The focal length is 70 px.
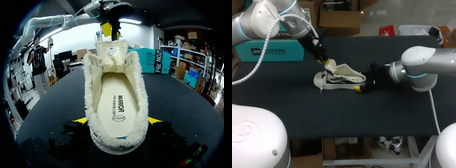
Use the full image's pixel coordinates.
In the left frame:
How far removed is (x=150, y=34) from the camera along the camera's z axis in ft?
7.957

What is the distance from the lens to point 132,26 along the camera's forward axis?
7.585ft

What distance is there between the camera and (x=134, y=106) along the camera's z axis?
4.30 inches

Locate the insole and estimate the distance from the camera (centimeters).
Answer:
(117,105), 11.3 centimeters

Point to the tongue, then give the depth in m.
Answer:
(112,52), 0.162 m

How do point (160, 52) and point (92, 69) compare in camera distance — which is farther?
point (160, 52)

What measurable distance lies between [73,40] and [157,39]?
382.7 centimetres

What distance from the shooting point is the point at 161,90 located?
21.2 centimetres

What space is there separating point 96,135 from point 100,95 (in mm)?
76

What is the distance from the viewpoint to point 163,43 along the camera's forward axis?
91.02 inches

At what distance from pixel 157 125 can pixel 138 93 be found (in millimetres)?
47

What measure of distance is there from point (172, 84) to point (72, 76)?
0.523 metres

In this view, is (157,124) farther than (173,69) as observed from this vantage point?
No

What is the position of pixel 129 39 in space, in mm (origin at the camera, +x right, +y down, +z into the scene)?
(539, -2132, 2614)

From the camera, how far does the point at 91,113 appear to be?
7.5cm

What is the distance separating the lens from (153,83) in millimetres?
266

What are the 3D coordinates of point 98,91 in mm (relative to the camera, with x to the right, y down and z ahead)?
(-32, 4, 125)

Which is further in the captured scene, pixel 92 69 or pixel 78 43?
pixel 78 43

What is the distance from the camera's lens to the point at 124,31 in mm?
2434
